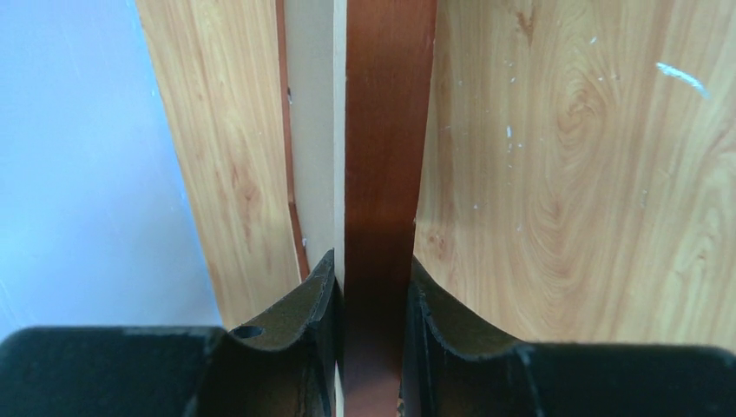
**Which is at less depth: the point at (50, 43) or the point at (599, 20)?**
The point at (599, 20).

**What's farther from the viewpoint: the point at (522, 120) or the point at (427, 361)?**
The point at (522, 120).

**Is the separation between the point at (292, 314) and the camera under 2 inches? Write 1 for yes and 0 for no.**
0

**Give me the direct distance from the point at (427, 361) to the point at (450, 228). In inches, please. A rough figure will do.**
11 inches.

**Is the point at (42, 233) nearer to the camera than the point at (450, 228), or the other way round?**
The point at (450, 228).

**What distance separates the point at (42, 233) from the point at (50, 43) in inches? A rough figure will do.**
9 inches.

